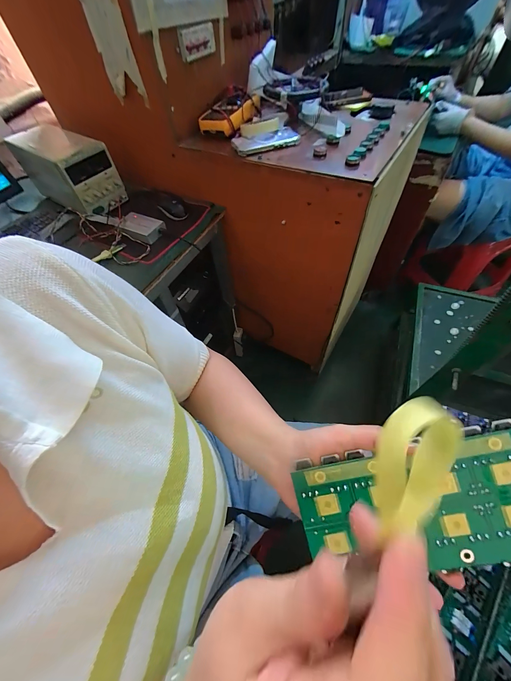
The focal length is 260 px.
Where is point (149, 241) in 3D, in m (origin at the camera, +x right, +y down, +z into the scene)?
(-0.258, -0.242, 0.632)

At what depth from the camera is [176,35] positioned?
1.844ft

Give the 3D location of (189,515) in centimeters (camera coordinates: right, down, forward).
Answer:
(-5.4, 14.3, 21.2)

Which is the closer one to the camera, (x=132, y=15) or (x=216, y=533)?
(x=216, y=533)

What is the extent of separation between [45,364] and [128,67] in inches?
29.21

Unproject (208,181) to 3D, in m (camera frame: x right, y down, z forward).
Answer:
(-0.121, -0.416, 0.677)

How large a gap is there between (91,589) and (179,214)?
0.750 meters

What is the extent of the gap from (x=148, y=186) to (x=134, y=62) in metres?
0.278

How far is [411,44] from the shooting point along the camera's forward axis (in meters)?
1.135

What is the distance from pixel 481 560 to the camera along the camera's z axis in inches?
7.71

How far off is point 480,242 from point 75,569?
1.423 metres

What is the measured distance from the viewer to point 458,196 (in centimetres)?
95.0

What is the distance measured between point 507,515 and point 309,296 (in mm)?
687

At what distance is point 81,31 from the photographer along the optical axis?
0.553 meters

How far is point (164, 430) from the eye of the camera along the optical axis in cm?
21.9

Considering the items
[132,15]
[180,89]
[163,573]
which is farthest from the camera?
[180,89]

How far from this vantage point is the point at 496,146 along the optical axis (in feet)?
3.037

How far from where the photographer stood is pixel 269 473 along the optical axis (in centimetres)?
24.2

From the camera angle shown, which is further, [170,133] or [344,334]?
[344,334]

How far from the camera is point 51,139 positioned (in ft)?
2.716

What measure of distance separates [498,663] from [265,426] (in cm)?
42.9

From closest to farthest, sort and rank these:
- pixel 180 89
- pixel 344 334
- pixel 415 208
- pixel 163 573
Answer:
pixel 163 573 → pixel 180 89 → pixel 415 208 → pixel 344 334

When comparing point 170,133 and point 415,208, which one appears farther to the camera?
point 415,208
